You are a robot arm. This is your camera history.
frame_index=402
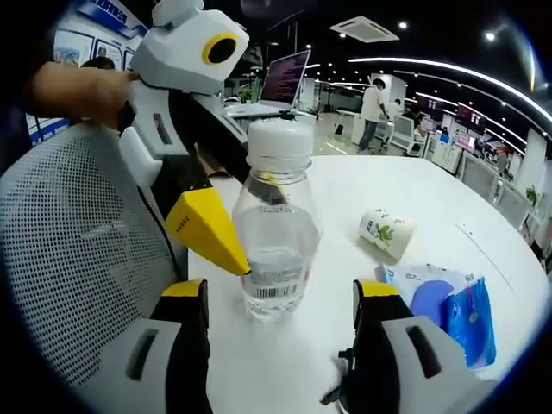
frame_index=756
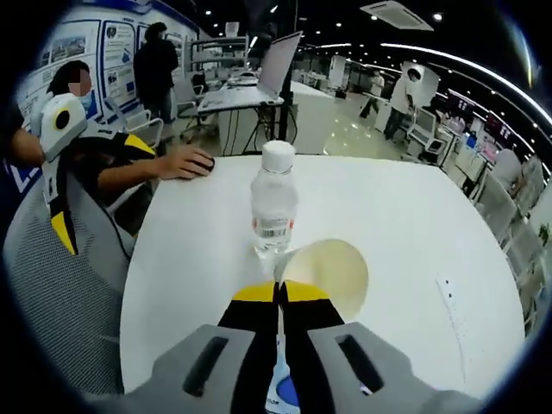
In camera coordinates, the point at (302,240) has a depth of 31.3 centimetres.
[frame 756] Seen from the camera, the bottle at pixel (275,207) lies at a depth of 20.0 centimetres.
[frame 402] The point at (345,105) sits 489.9 centimetres from the camera.
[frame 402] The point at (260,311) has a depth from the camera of 14.2 centimetres.
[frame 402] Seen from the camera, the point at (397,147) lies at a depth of 244.8 centimetres.
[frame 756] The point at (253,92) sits 60.4 centimetres from the camera.
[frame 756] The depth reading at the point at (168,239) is 28.1 centimetres.
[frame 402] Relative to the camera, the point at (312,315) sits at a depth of 16.7 centimetres.
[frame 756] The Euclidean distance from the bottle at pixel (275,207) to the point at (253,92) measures 59.7 centimetres.
